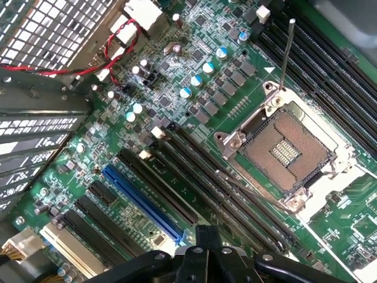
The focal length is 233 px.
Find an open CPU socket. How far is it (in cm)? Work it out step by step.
Pixel: (285, 150)
Edge pixels: (266, 177), (325, 116)
Span in pixels = √((325 - 266)² + (177 - 116)²) = 85 px
Physical span ≈ 6.7 cm
Distance from the camera = focal length × physical span / span in pixels = 233 × 6.7 / 85 = 18.4 cm
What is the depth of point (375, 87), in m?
0.174
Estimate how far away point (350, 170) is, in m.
0.177
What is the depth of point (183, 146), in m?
0.197
